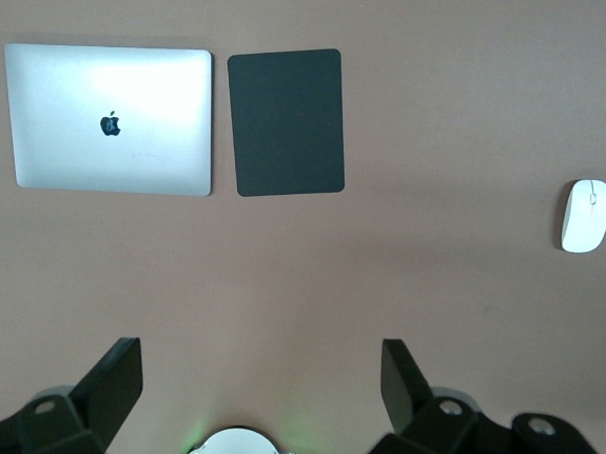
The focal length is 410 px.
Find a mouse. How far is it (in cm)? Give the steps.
Location: (587, 217)
Endpoints: (579, 253), (593, 180)
Span in pixels = sqrt((593 - 579)**2 + (253 - 180)**2) = 74 px
Real span ~ 11.2 cm
Distance from the camera = focal length * real span / span in pixels = 410 * 11.2 / 74 = 62.1 cm
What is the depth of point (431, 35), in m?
0.58
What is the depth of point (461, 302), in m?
0.66
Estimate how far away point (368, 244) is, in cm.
64.3
